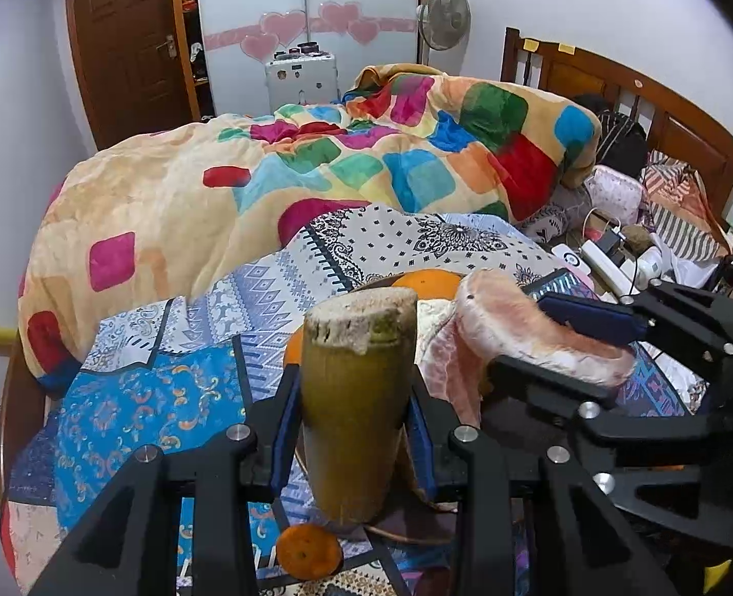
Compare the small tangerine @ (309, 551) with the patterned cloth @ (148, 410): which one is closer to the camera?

The small tangerine

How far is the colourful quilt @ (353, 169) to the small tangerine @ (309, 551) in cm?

50.4 cm

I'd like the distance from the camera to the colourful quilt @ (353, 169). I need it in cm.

49.0 cm

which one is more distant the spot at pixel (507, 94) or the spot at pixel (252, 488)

The spot at pixel (507, 94)

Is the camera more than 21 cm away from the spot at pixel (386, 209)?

Yes

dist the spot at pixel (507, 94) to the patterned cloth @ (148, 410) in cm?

76.3 cm

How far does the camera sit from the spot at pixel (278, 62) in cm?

119.7 cm

